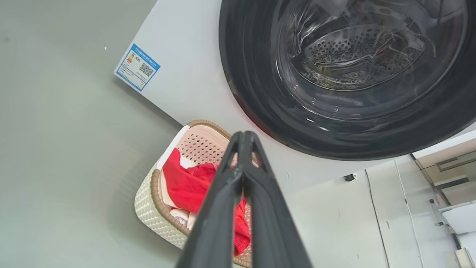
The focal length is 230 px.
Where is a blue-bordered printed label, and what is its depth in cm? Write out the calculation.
Location: (138, 69)
Endpoints: (124, 58), (150, 78)
Size in pixels = sqrt((150 - 124)^2 + (78 - 58)^2) = 33 px
True size: about 7.0 cm
Distance from the camera = focal length * true size / size in pixels = 230 * 7.0 / 33 = 48.8 cm
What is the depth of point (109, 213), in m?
0.430
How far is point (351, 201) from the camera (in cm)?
124.6
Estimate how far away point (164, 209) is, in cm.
37.0
